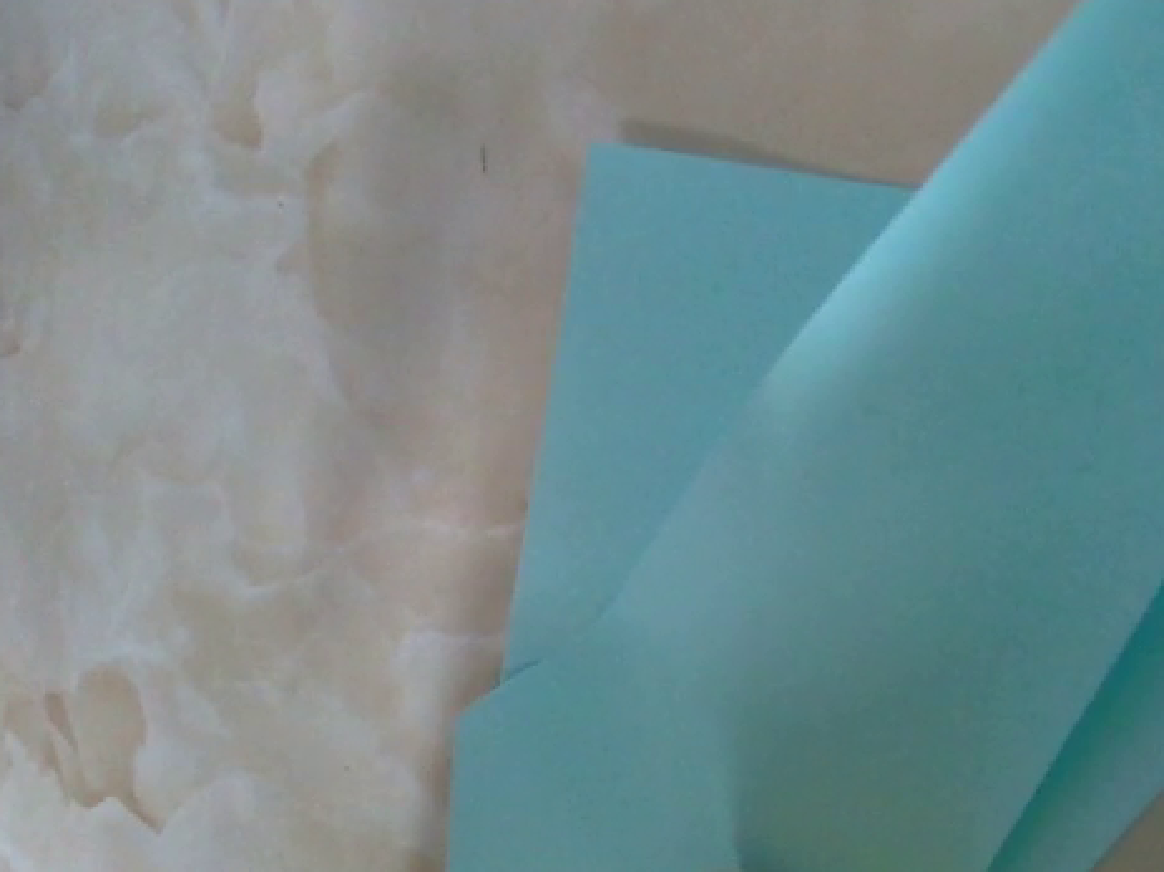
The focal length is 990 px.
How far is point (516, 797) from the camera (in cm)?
11.1
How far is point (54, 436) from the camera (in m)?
0.177
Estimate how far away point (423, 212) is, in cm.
11.6
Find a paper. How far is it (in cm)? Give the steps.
Location: (845, 659)
Edges: (749, 397), (1093, 691)
Apparent size = sqrt((1093 - 749)^2 + (691 - 397)^2) = 453 px
Physical size: about 3.8 cm
Depth = focal length * physical size / apparent size = 990 * 3.8 / 453 = 8.3 cm
